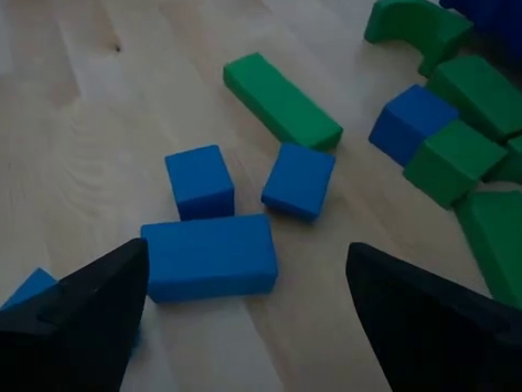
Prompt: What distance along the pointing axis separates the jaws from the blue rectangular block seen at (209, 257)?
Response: ~4.2 centimeters.

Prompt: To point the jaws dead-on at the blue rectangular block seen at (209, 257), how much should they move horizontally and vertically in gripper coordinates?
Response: 1.2 centimeters left / 2.6 centimeters down.

